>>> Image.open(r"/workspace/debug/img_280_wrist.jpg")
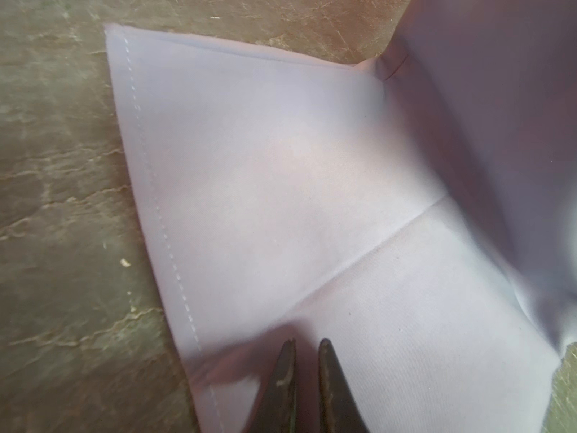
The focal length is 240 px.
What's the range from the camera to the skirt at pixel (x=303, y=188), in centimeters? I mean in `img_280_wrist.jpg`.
Around 11.5cm
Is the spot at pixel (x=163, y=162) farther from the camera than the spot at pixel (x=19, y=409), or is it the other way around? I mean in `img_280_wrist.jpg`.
The spot at pixel (x=163, y=162)
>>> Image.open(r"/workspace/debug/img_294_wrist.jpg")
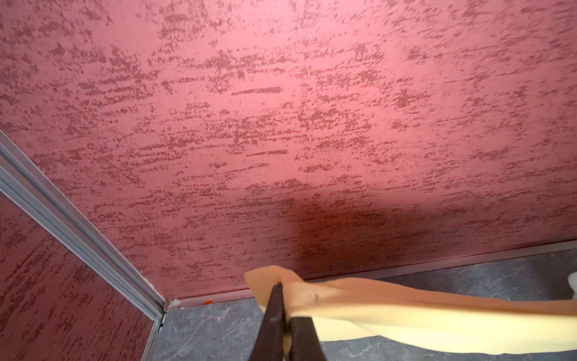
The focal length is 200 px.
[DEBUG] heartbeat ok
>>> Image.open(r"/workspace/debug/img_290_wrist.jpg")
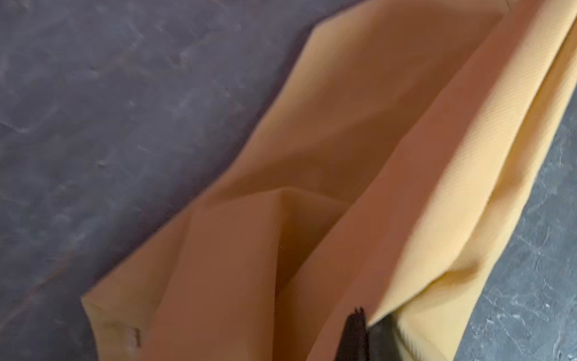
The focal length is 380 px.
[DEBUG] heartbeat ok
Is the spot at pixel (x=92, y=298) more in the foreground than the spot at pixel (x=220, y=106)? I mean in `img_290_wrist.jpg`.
Yes
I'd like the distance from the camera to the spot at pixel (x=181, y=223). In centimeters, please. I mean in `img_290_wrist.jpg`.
Around 26.7cm
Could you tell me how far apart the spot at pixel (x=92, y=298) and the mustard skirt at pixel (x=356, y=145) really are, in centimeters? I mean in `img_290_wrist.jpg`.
Around 17.9cm
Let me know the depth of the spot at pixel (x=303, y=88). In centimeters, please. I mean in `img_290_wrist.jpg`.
Around 29.2cm
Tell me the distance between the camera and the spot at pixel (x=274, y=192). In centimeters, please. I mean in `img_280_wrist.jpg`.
Around 11.3cm
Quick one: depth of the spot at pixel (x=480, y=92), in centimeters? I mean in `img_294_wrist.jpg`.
Around 28.6cm
